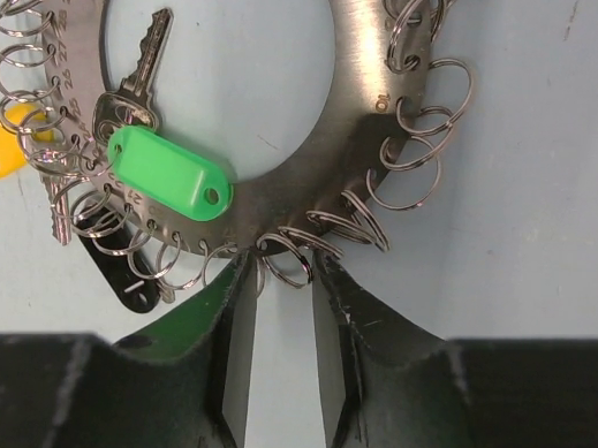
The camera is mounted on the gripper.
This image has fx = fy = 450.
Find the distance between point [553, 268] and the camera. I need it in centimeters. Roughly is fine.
Around 14 centimeters.
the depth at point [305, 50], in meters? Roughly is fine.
Around 0.14 meters.
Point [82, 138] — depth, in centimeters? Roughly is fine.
Around 18 centimeters.
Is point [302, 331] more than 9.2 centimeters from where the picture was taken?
Yes.
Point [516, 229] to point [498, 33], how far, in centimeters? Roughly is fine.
Around 6 centimeters.
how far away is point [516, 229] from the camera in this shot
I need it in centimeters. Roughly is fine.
Around 14 centimeters.
